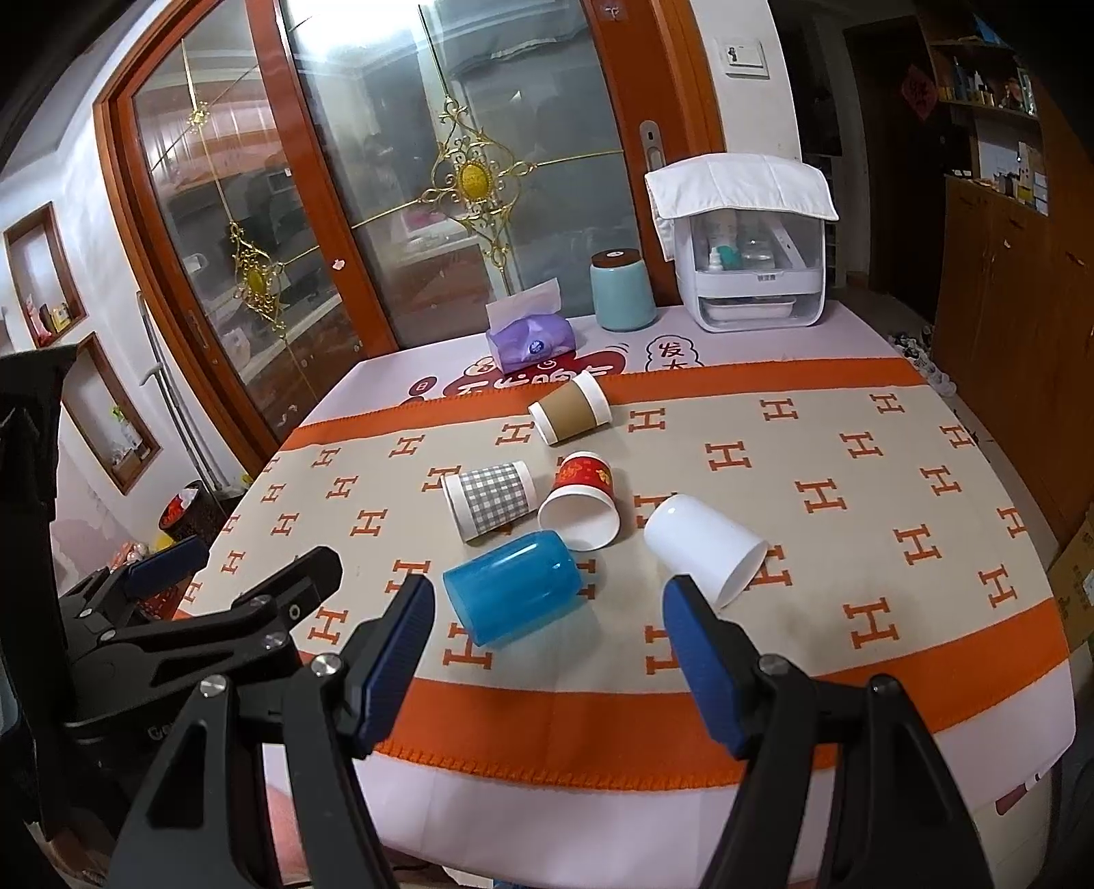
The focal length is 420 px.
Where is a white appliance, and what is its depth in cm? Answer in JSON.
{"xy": [738, 223], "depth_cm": 52.4}
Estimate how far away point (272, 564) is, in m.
0.470
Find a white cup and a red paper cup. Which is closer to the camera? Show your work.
White cup: at (689, 535), depth ≈ 31.0 cm
Red paper cup: at (579, 511), depth ≈ 37.7 cm
Compare the depths: 31.0 < 37.7
Answer: white cup
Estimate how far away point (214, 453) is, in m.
1.236
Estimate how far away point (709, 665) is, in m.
0.082
